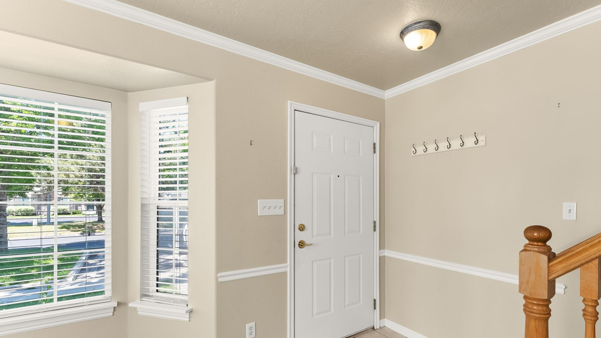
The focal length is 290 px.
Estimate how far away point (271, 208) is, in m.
2.412
